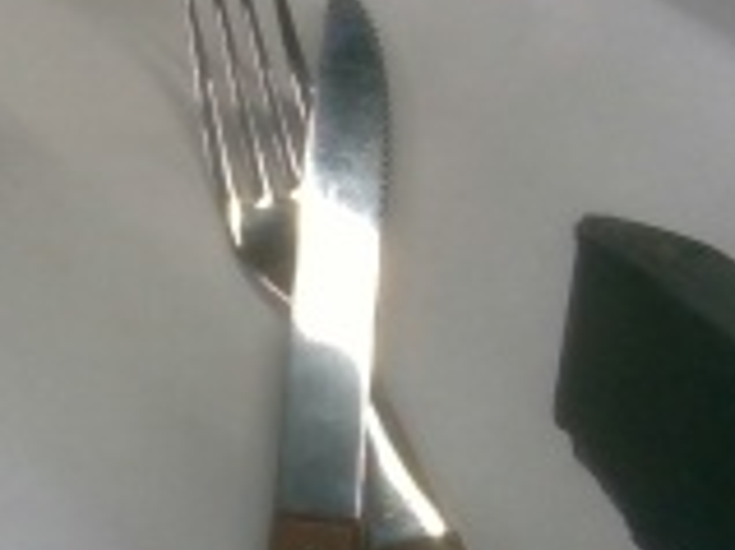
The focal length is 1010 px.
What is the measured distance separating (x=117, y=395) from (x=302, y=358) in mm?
32

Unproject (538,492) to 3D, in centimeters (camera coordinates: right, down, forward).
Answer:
(2.5, 3.4, 16.9)

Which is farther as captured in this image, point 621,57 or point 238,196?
point 621,57

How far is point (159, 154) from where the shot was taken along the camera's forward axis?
190 mm

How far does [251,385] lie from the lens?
6.72 inches

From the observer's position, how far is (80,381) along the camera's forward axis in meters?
0.168

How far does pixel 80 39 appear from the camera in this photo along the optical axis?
0.658ft

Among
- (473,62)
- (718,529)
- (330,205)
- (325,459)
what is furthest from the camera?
(473,62)

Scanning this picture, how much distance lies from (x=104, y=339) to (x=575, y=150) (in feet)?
0.310

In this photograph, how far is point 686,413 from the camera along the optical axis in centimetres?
8.9

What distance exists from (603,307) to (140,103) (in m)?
0.121

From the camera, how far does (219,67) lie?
0.200m

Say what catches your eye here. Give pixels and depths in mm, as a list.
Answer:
- wooden-handled knife (321, 348): 167 mm
- fork (242, 117): 195 mm

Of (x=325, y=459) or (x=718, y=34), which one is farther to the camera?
(x=718, y=34)

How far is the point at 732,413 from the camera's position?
84 millimetres

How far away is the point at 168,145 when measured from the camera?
7.50 inches

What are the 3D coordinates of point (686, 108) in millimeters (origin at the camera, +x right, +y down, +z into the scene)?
(59, -32, 206)

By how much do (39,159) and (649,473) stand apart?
5.19 inches
